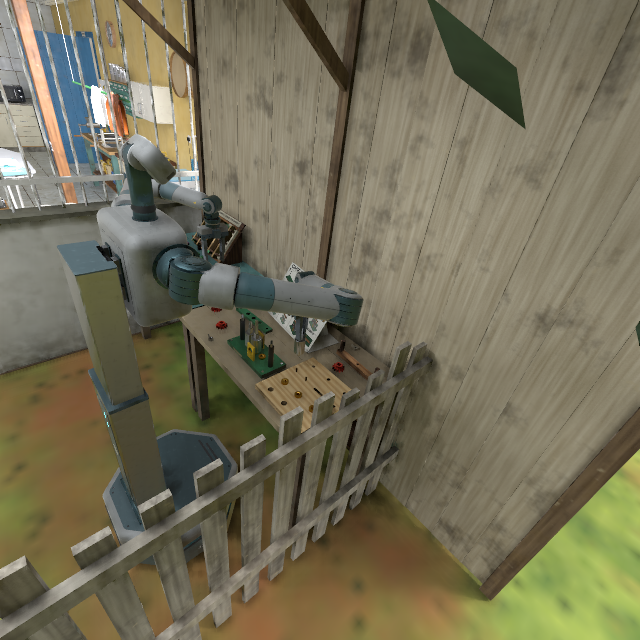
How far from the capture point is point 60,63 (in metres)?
6.169

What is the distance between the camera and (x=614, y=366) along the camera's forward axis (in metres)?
1.013

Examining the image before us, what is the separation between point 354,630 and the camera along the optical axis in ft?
4.851

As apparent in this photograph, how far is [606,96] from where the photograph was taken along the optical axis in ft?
2.831

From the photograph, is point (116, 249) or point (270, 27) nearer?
point (116, 249)

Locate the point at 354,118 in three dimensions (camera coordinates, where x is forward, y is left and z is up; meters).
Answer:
(1.431, -0.139, 0.814)

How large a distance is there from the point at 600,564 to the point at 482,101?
226.2cm

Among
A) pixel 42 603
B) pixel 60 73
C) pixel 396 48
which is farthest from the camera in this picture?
pixel 60 73

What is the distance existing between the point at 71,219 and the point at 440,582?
288.8cm

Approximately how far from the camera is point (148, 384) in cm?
246.8

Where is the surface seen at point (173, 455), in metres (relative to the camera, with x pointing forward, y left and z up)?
(1.752, 0.725, -0.671)

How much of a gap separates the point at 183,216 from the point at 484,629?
2987 millimetres

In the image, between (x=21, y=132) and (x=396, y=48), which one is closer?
(x=396, y=48)

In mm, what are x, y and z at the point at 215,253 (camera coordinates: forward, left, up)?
(2238, 660, 420)

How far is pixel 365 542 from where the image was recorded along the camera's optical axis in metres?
1.772

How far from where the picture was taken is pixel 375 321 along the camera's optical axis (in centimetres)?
167.7

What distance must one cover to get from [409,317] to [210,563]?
1141mm

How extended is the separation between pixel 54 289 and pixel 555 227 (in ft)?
9.146

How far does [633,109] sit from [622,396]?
29.59 inches

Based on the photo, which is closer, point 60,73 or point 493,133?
point 493,133

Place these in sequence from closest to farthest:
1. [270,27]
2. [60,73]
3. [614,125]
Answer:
[614,125], [270,27], [60,73]

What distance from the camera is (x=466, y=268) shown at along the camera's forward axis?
1.259 m

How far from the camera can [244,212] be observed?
2.282 meters
